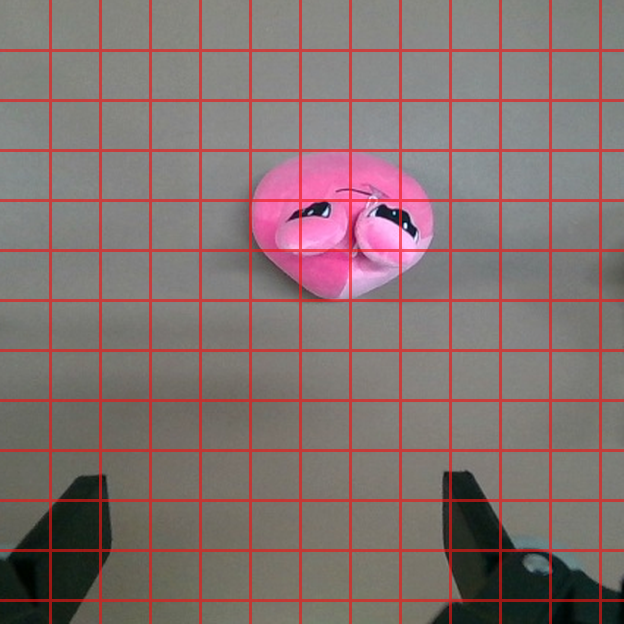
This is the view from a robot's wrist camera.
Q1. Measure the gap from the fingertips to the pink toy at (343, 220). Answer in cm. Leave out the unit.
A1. 32.1

